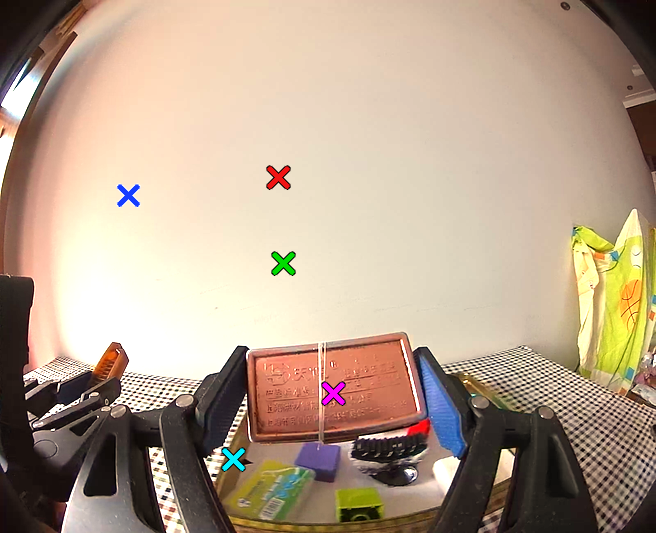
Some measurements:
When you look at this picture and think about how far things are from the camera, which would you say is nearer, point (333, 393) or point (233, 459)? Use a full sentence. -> For point (333, 393) versus point (233, 459), closer to the camera is point (333, 393).
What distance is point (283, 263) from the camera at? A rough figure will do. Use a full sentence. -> From the viewpoint of this photo, point (283, 263) is 38 cm away.
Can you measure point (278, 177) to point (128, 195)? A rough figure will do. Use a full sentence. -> The actual distance between point (278, 177) and point (128, 195) is close to 30 cm.
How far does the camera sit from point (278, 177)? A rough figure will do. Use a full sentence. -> Point (278, 177) appears at a camera distance of 37 cm.
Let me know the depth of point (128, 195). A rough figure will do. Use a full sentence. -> In this image, the depth of point (128, 195) is roughly 34 cm.
